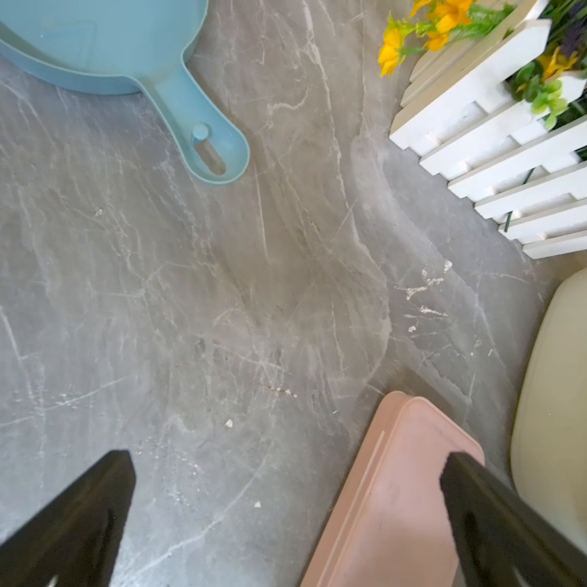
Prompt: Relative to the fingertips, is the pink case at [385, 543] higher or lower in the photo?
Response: lower

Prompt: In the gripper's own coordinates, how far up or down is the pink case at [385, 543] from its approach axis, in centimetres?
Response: 14.5 centimetres down

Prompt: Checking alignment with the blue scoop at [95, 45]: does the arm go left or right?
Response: left

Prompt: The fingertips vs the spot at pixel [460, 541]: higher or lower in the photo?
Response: higher

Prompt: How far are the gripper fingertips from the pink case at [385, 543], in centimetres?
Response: 16.9 centimetres

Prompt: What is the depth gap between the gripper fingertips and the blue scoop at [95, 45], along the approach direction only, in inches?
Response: 6.9 inches

